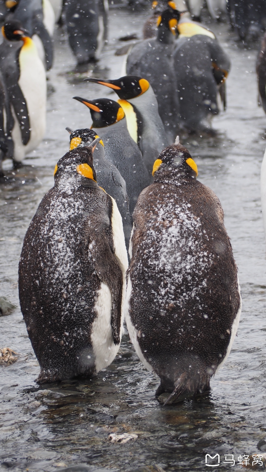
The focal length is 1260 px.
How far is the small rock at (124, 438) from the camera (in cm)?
437.1
